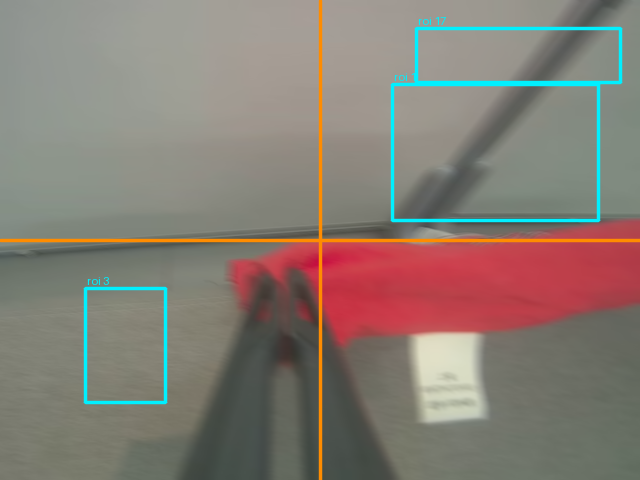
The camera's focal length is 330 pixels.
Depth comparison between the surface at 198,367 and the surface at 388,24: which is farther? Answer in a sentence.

Of the surface at 198,367 and the surface at 388,24, the one with the larger depth is the surface at 388,24.

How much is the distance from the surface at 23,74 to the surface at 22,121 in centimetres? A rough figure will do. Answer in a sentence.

The real-world distance between the surface at 23,74 and the surface at 22,121 is approximately 6 cm.

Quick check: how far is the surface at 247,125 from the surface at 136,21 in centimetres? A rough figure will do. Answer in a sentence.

The distance separating the surface at 247,125 and the surface at 136,21 is roughly 15 cm.

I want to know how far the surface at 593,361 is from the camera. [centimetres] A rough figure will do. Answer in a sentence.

The camera sees the surface at 593,361 at a depth of 27 cm.

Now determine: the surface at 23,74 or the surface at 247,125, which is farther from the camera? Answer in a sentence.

Seen from the camera, of the surface at 23,74 and the surface at 247,125 the further one is the surface at 247,125.

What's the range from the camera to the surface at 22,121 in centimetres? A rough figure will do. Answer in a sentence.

The depth at the surface at 22,121 is 29 cm.

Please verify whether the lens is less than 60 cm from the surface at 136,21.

yes

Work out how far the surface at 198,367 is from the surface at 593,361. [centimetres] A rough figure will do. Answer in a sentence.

The segment joining the surface at 198,367 and the surface at 593,361 has a length of 31 cm.

